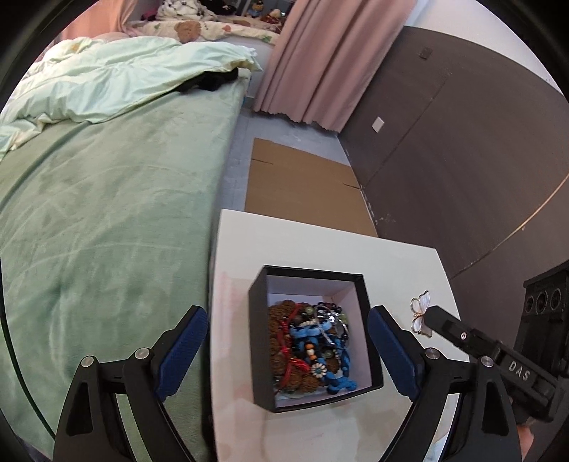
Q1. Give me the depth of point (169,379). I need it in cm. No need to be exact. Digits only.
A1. 6

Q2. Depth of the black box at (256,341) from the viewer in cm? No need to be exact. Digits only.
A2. 17

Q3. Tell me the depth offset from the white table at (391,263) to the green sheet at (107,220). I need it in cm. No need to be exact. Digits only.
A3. -13

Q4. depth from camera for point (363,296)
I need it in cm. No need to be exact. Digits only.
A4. 20

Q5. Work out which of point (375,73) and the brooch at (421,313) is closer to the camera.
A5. brooch at (421,313)

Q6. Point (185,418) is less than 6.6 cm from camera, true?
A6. no

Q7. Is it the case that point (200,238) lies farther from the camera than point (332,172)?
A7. no

